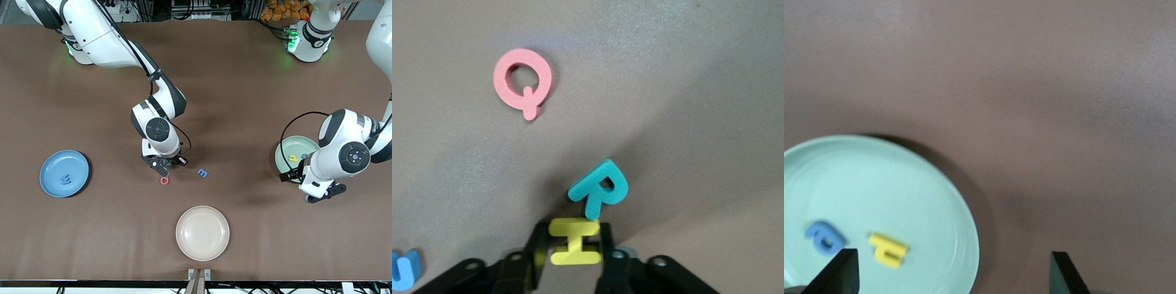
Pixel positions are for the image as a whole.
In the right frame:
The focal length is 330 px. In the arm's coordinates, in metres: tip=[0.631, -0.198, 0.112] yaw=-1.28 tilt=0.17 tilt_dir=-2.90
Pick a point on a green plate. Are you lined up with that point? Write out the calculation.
Green plate: pixel (948, 217)
Where the gripper would land: (964, 182)
Error right in the picture ≈ -0.014 m
Error up in the picture ≈ -0.030 m
Picture right, in the arm's axes = (cos(yaw), sin(yaw)) = (cos(-1.28), sin(-1.28)) = (0.287, -0.958)
Picture up, in the arm's axes = (-sin(yaw), cos(yaw)) = (0.958, 0.287)
Move = error right · picture right + error up · picture up = -0.014 · (0.287, -0.958) + (-0.030) · (0.958, 0.287) = (-0.033, 0.005) m
New position = tip + move = (0.631, -0.198) + (-0.033, 0.005) = (0.598, -0.193) m
Distance to move = √((-0.033)² + 0.005²) = 0.033 m
Lined up (within 0.02 m)? 0.033 ≥ 0.02, so no
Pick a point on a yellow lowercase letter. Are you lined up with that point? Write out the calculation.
Yellow lowercase letter: pixel (888, 251)
Where the gripper would land: (964, 182)
Error right in the picture ≈ -0.070 m
Error up in the picture ≈ -0.066 m
Picture right, in the arm's axes = (cos(yaw), sin(yaw)) = (cos(-1.28), sin(-1.28)) = (0.287, -0.958)
Picture up, in the arm's axes = (-sin(yaw), cos(yaw)) = (0.958, 0.287)
Move = error right · picture right + error up · picture up = -0.070 · (0.287, -0.958) + (-0.066) · (0.958, 0.287) = (-0.083, 0.048) m
New position = tip + move = (0.631, -0.198) + (-0.083, 0.048) = (0.548, -0.150) m
Distance to move = √((-0.083)² + 0.048²) = 0.096 m
Lined up (within 0.02 m)? 0.096 ≥ 0.02, so no
